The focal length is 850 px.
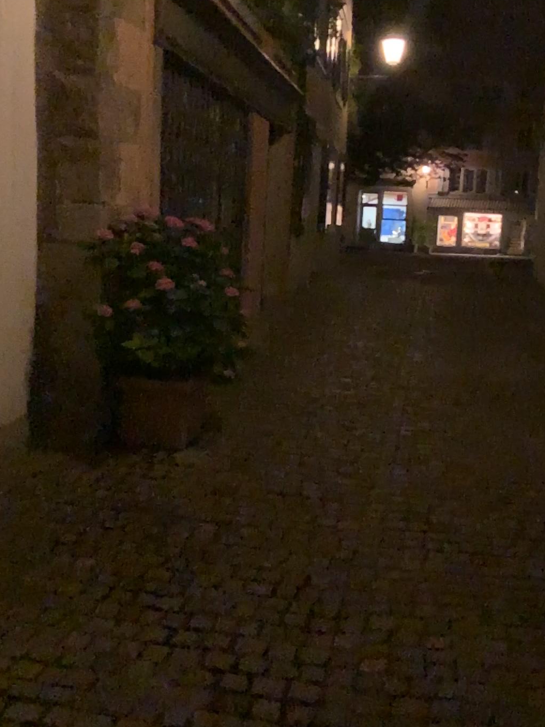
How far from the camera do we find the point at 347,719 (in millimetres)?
2558

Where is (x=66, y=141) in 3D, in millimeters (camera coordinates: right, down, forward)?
(-1079, -1163, 4444)

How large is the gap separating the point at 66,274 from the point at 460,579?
2.54m

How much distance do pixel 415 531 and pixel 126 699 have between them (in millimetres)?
1652

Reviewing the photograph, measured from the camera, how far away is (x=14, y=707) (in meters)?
2.56

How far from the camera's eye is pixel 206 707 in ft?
8.51

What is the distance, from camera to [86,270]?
459 cm

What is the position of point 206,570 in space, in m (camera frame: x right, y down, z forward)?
(-0.25, 0.81, 3.42)

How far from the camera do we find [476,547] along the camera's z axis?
3666 mm

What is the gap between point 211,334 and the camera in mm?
4708

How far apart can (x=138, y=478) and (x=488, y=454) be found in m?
1.94

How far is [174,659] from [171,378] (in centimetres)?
219

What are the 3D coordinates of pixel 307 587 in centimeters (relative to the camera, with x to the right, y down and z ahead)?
(14, 86, 333)

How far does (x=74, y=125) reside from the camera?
14.6 ft

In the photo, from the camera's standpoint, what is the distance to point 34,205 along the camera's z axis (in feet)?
14.6

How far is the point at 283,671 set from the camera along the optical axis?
110 inches
